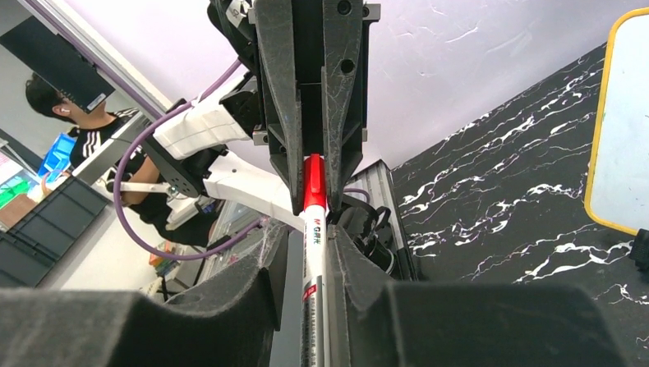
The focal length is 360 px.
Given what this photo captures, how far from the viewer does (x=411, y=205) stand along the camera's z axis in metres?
0.644

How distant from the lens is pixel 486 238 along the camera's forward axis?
0.491 meters

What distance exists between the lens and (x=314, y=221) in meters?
0.163

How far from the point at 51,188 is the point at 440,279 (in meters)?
2.589

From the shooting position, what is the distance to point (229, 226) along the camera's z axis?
110.1 cm

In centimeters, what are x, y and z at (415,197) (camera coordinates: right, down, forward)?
(16.7, 2.6, 65.5)

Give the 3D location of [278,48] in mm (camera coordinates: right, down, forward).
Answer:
(-25, -76, 200)

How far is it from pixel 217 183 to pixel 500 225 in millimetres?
406

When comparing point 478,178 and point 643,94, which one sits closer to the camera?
point 643,94

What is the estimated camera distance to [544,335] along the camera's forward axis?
3.1cm

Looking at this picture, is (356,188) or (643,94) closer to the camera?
(643,94)

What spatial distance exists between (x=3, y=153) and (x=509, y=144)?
3133 millimetres

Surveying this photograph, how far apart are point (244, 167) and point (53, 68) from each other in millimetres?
614

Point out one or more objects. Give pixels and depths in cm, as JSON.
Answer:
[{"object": "white barrel", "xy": [314, 261], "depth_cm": 14.6}]

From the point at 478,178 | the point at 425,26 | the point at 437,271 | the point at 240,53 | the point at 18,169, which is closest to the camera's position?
the point at 240,53

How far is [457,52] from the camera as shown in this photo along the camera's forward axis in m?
0.679

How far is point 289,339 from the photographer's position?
60.2 centimetres

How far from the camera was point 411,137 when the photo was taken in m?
0.780
